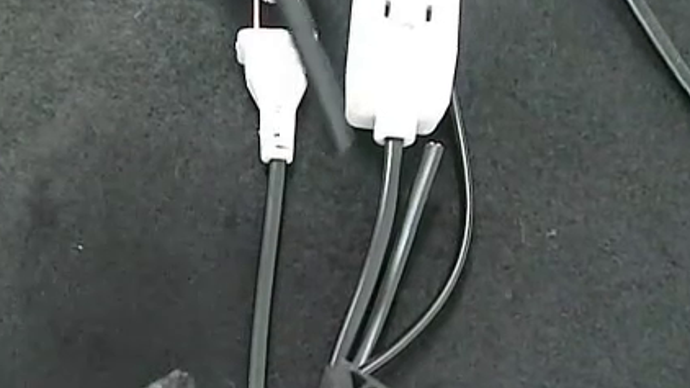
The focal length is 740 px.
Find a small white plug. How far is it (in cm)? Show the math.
Location: (275, 76)
Edges: (262, 28), (292, 155)
Size in pixels = √((292 − 262)² + (155 − 28)²) = 130 px
Real size ≈ 3.9 cm
Depth = focal length × real size ÷ size in pixels = 740 × 3.9 ÷ 130 = 22.2 cm
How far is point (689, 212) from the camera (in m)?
0.22
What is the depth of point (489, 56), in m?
0.23
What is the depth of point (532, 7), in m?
0.24
